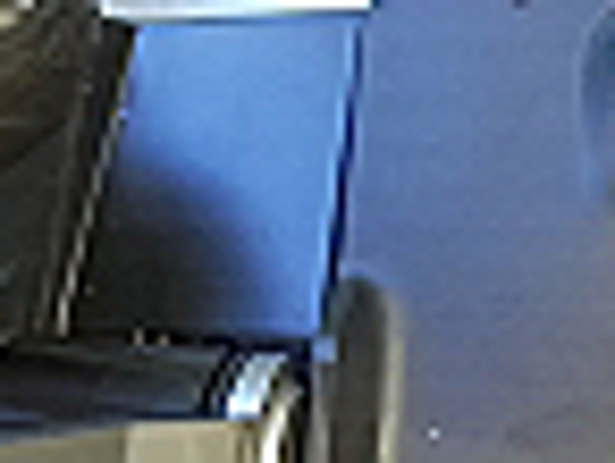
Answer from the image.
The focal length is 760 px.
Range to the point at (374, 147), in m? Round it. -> 0.44 meters
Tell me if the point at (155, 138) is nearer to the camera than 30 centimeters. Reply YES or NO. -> NO
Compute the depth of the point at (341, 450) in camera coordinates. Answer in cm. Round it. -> 38 centimeters
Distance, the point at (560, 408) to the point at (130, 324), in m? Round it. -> 0.26 meters
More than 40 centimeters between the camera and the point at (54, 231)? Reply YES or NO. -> YES
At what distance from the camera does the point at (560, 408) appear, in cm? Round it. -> 38 centimeters
